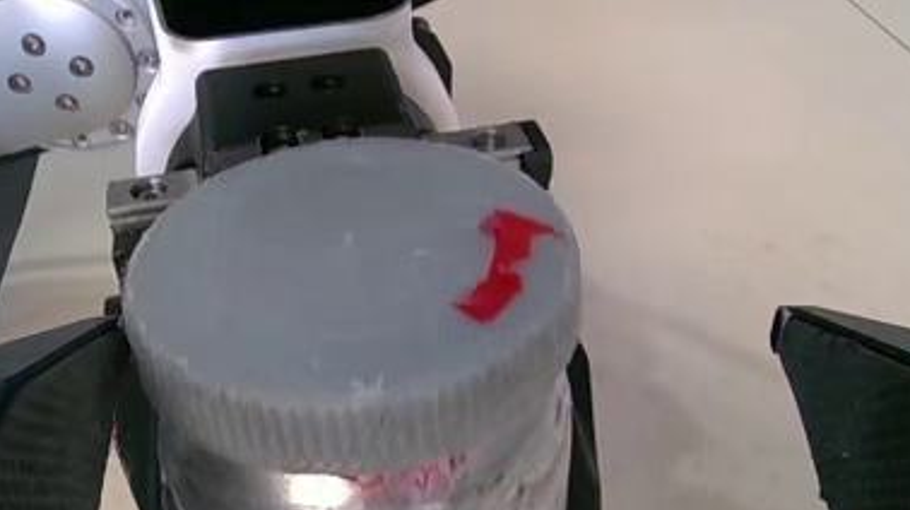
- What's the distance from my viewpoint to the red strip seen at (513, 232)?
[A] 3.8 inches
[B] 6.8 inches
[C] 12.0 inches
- [A]
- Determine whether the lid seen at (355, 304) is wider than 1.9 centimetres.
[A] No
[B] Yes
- [B]
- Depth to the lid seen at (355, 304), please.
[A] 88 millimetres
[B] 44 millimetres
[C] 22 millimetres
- [A]
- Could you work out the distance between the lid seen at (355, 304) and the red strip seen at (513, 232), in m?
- 0.019 metres
